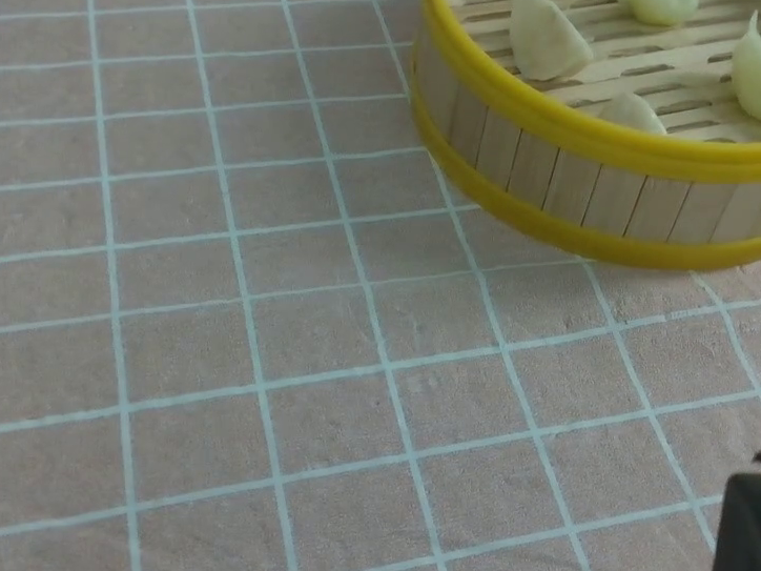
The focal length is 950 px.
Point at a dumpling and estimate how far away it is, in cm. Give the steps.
Location: (550, 47)
Edge pixels: (514, 56), (565, 16)
Span in pixels = √((565 − 514)² + (56 − 16)²) = 65 px
True span ≈ 2.9 cm
Distance = focal length × true span / span in pixels = 950 × 2.9 / 65 = 42.4 cm
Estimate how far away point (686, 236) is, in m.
0.40
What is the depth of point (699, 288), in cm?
40.9
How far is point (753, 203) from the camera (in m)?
0.39
